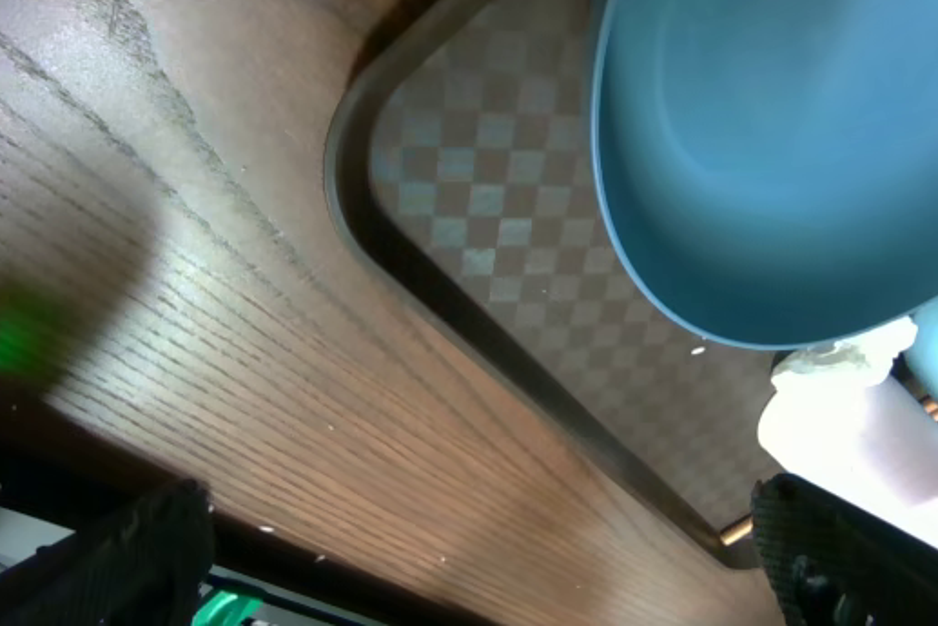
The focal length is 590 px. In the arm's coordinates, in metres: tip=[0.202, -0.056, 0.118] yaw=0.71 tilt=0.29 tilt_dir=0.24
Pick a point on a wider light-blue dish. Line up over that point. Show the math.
Wider light-blue dish: pixel (822, 106)
Where the gripper would land: (377, 195)
Error right in the picture: about 0.166 m
Error up in the picture: about 0.022 m
Picture right, in the arm's axes = (cos(yaw), sin(yaw)) = (cos(0.71), sin(0.71)) = (0.758, 0.652)
Picture up, in the arm's axes = (-sin(yaw), cos(yaw)) = (-0.652, 0.758)
Move = error right * picture right + error up * picture up = 0.166 * (0.758, 0.652) + 0.022 * (-0.652, 0.758) = (0.111, 0.125) m
New position = tip + move = (0.202, -0.056) + (0.111, 0.125) = (0.313, 0.069) m
Length of the move = sqrt(0.111^2 + 0.125^2) = 0.167 m
Lined up to begin with (within 0.02 m)? 0.167 >= 0.02, so no
